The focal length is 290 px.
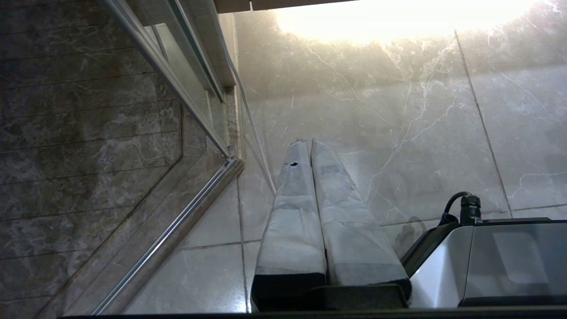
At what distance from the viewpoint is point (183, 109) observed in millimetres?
657

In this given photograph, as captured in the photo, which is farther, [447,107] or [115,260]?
[447,107]

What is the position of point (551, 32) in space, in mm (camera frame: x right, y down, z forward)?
(688, -345, 725)

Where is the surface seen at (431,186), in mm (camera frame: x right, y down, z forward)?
(329, 44, 627)

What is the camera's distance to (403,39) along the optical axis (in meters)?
0.72

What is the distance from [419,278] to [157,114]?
59.6cm

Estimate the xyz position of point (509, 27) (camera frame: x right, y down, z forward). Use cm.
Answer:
(58.7, -35.9, 72.9)

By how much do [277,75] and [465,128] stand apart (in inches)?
18.09

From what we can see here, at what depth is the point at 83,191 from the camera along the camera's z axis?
23.20 inches

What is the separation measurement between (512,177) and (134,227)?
81.2cm

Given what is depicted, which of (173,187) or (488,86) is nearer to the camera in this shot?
(173,187)

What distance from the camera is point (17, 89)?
0.66 m

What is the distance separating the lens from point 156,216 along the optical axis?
0.57m

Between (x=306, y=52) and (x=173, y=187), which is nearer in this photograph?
(x=173, y=187)

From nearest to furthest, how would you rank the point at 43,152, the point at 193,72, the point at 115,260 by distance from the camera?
the point at 193,72 → the point at 115,260 → the point at 43,152

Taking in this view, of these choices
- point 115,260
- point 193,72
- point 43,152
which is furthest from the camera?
point 43,152

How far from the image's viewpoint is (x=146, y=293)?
0.56 metres

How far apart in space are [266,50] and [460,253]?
0.60 metres

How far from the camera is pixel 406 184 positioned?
62.8 cm

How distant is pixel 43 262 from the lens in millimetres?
558

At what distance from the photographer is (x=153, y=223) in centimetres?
56.5

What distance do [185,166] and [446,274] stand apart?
49.5 cm

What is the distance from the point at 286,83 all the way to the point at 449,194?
0.45m
